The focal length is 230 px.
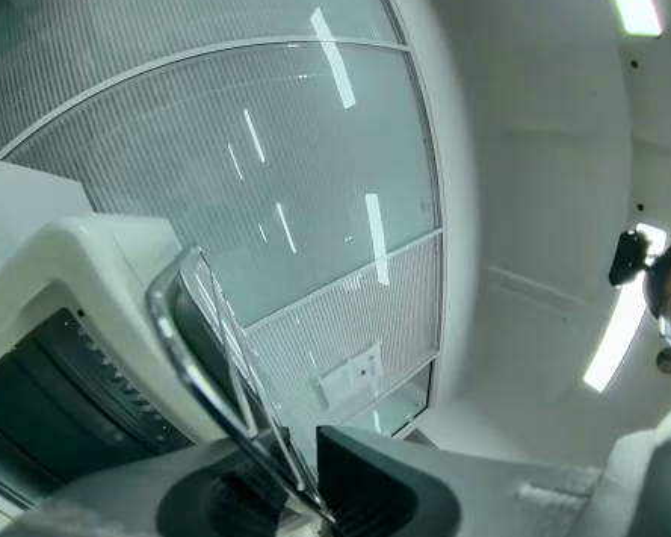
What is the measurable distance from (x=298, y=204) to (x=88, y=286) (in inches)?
35.78

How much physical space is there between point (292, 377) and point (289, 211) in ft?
2.674

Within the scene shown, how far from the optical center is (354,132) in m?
0.994

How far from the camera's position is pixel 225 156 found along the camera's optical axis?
0.735m

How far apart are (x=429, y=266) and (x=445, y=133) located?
84.2cm

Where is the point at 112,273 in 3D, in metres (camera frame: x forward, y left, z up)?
(0.059, 0.078, 0.002)

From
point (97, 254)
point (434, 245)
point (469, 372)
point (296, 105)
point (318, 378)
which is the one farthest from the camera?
point (469, 372)

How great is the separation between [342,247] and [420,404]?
193.5 centimetres

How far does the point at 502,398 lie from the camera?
2.189 m

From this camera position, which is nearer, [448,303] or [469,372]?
[448,303]

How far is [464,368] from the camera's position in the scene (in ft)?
7.495

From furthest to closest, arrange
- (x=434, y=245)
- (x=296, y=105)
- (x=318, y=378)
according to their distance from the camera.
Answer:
(x=434, y=245) → (x=318, y=378) → (x=296, y=105)

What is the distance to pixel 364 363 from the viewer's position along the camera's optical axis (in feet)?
4.444

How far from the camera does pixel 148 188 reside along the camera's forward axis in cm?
61.2

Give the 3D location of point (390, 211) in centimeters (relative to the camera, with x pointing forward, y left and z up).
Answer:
(120.0, -28.7, 30.0)

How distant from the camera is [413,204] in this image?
4.217 feet

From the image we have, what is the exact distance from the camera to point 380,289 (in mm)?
1270

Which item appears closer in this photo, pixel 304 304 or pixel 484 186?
pixel 304 304

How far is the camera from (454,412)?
7.054 ft

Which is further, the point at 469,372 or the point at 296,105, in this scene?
the point at 469,372

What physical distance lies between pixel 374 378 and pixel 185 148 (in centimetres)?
161.6

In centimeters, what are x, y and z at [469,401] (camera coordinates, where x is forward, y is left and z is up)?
(224.3, -162.4, -146.9)

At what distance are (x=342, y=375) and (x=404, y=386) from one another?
2.584ft
